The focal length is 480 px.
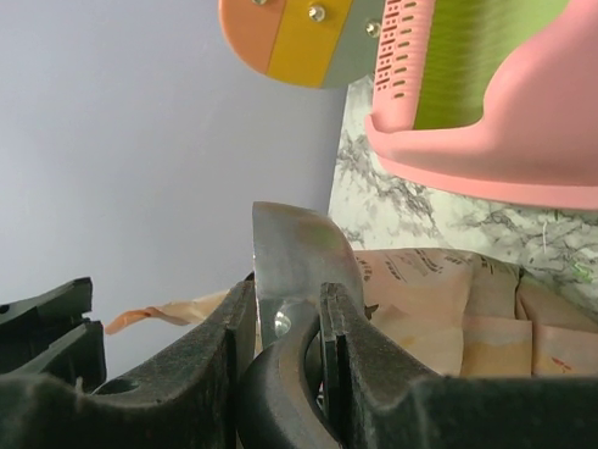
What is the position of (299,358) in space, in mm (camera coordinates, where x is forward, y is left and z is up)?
(111, 0, -31)

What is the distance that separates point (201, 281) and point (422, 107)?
0.55m

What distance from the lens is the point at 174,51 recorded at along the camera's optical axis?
810 mm

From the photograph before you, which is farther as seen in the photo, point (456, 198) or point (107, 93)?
point (107, 93)

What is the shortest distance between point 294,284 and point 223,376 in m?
0.08

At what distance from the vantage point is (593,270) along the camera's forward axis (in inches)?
12.72

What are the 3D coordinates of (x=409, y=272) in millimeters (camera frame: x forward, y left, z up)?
(305, -71, -31)

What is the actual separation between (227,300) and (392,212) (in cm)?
52.7

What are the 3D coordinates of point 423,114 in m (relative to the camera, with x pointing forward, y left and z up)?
(0.492, -0.128, 0.114)

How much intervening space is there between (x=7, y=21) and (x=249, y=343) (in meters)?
0.84

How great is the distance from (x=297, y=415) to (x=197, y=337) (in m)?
0.03

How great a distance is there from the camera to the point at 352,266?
7.03 inches

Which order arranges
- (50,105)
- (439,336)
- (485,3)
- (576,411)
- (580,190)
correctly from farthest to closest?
(50,105) → (485,3) → (439,336) → (580,190) → (576,411)

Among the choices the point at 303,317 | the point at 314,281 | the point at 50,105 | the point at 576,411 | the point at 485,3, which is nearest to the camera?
the point at 576,411

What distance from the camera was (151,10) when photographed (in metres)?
0.79

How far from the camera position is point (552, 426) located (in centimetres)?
3.2

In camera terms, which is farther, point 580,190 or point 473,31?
point 473,31

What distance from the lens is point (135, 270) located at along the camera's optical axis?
2.830 ft

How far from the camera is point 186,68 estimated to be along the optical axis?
2.690 ft

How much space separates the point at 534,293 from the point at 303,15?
0.44m

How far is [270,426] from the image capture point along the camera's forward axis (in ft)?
0.29

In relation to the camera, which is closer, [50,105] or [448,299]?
[448,299]

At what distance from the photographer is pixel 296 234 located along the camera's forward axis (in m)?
0.18
